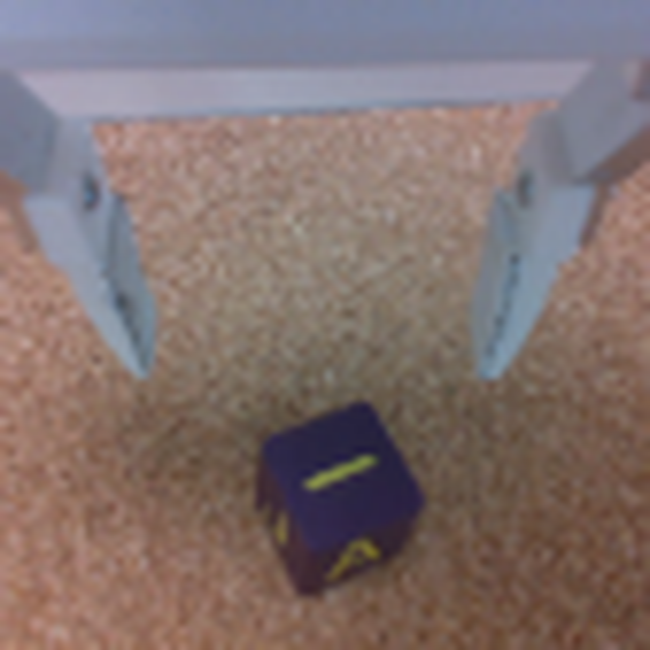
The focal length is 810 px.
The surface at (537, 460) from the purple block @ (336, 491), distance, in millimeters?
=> ~85 millimeters
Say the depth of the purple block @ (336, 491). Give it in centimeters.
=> ~21.1 centimeters
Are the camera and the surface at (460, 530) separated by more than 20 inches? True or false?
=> false
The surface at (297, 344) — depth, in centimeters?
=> ~28.2 centimeters
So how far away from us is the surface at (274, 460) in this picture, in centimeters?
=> ~21.6 centimeters
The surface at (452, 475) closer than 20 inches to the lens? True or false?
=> true
